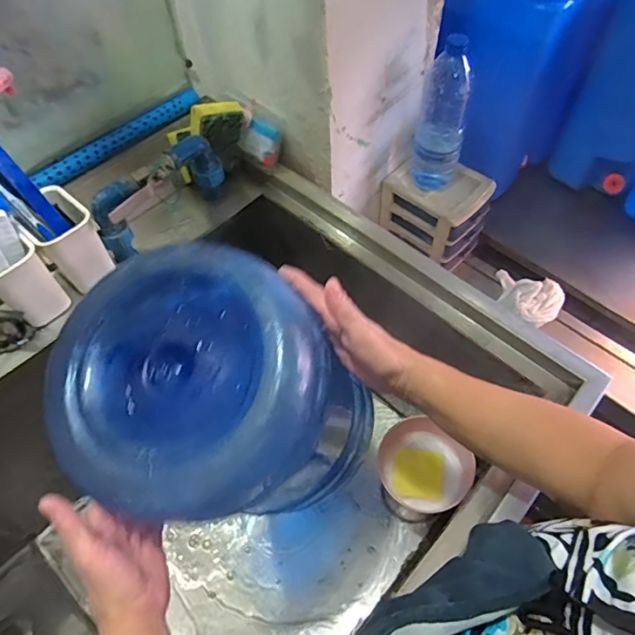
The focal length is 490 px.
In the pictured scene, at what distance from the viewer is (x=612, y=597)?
0.232 m

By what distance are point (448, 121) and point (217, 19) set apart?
0.376 m

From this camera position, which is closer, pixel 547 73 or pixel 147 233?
pixel 147 233

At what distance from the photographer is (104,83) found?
2.286ft

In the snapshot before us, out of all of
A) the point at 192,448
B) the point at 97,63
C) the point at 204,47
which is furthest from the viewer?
the point at 204,47

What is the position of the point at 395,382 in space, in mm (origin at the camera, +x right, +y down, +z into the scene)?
(75, 61, 452)

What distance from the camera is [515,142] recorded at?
1.062m

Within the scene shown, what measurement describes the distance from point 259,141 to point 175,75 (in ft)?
0.511

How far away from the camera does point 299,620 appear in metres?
0.811

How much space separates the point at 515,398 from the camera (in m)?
0.430

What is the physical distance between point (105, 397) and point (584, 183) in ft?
3.463

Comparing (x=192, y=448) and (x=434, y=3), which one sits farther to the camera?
(x=434, y=3)

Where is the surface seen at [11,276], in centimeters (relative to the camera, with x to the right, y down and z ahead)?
(-35.4, -4.7, 60.1)

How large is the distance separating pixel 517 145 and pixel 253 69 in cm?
65.5

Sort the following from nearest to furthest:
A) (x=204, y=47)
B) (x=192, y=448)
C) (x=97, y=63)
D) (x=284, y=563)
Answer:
1. (x=192, y=448)
2. (x=97, y=63)
3. (x=204, y=47)
4. (x=284, y=563)

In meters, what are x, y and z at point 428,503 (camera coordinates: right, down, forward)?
(0.177, 0.294, 0.757)

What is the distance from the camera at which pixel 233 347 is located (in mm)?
431

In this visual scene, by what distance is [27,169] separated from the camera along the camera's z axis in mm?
687

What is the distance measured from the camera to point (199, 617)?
2.677 ft

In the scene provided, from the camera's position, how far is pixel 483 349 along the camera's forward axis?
0.629 metres

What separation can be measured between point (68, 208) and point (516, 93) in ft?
2.728

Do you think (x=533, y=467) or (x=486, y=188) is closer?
(x=533, y=467)

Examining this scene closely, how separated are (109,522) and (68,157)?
1.644ft
